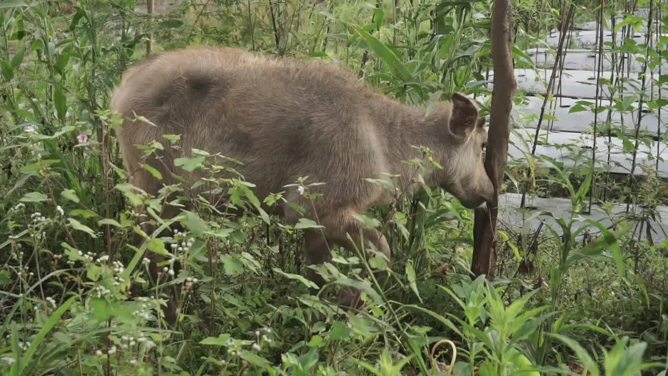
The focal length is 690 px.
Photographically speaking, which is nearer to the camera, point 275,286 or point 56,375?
point 56,375

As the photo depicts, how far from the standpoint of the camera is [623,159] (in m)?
6.03

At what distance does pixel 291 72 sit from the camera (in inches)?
145

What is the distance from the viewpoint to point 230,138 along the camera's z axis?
358cm

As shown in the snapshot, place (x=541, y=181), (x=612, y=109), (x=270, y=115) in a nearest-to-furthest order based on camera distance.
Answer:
(x=270, y=115), (x=612, y=109), (x=541, y=181)

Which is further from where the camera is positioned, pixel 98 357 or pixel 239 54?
pixel 239 54

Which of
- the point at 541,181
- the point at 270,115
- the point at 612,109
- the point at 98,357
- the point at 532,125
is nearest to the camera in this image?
the point at 98,357

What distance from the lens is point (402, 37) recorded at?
4320 millimetres

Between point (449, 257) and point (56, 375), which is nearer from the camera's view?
point (56, 375)

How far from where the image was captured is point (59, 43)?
4234mm

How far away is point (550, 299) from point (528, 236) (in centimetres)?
85

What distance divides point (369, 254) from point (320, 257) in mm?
616

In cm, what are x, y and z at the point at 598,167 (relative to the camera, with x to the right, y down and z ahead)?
(174, -13, 452)

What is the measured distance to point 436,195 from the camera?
402 cm

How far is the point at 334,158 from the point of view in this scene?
3479 mm

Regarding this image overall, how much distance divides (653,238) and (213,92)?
3615 millimetres

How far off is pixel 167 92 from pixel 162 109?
92 mm

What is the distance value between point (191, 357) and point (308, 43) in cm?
252

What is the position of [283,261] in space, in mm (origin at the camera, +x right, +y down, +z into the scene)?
(-292, 425, 3984)

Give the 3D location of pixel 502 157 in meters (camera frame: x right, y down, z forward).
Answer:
(0.87, -0.16, 3.54)

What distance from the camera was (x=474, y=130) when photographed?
3.84 m

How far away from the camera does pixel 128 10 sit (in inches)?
157

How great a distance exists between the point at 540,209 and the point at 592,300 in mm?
707
